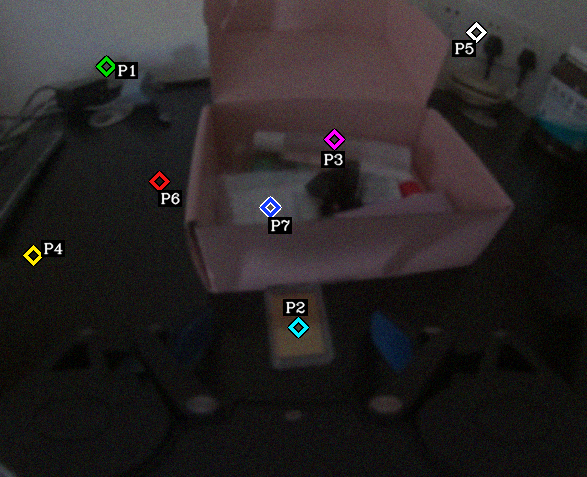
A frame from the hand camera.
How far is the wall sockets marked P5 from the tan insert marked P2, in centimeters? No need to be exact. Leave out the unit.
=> 49
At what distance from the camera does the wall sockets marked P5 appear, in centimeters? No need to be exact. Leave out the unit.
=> 34
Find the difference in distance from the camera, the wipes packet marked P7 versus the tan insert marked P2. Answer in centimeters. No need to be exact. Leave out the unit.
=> 4
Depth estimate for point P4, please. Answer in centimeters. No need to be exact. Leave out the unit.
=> 17
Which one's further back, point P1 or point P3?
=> point P1
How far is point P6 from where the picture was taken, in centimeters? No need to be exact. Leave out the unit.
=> 23
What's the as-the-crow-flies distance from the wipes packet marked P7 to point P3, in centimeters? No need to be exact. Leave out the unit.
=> 7
